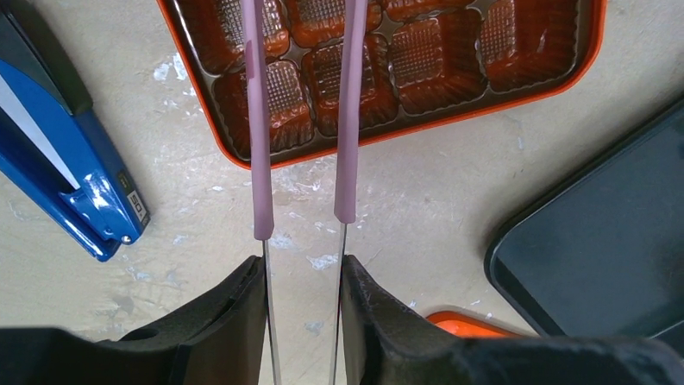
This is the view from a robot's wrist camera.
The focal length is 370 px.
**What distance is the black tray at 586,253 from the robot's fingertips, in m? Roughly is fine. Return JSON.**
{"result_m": 0.26}

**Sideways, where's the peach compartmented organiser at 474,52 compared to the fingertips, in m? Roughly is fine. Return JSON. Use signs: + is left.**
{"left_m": -0.08}

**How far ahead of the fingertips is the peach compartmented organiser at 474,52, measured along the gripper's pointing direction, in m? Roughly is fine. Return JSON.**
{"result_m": 0.09}

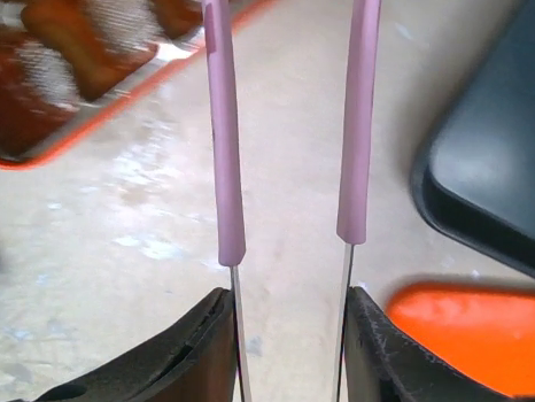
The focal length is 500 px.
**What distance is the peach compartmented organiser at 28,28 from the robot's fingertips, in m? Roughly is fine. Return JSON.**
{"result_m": 0.14}

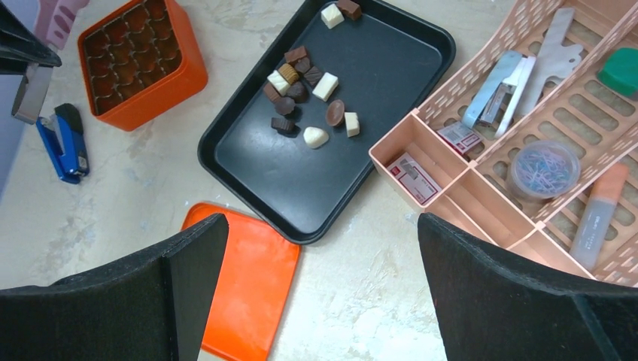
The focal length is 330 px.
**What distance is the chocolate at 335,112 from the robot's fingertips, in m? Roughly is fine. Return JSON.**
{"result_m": 0.31}

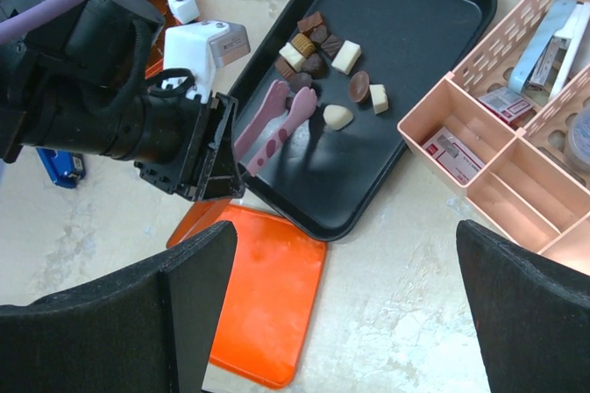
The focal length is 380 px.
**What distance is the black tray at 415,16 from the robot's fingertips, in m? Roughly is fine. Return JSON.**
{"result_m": 0.39}

